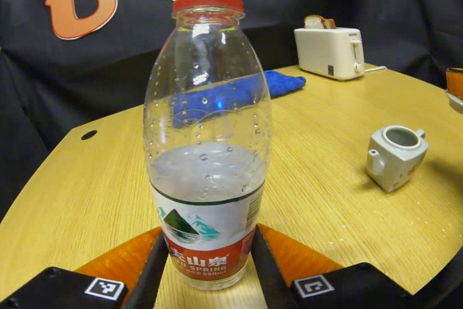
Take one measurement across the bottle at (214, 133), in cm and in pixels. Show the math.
Actual span ≈ 5.9 cm
Edge pixels: (143, 133), (270, 133)
Span in the image = 270 − 143 = 127 px
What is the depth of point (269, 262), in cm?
9.4
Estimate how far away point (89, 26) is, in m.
0.51
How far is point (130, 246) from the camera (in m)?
0.11
